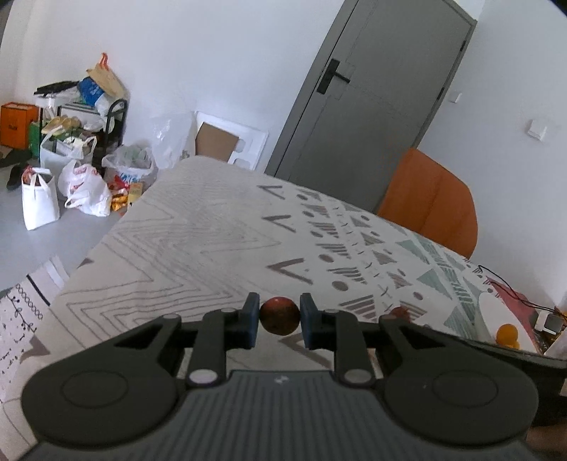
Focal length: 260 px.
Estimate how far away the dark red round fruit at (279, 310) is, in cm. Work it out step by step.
Physical size ≈ 2.0 cm
Edge pixels: (279, 296), (279, 335)
Size in the image = 335 - 296 = 39 px
Depth = focal length × physical size / size in the image = 260 × 2.0 / 39 = 13.3 cm
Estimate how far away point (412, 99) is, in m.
1.399
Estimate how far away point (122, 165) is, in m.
1.226
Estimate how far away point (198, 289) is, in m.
0.192
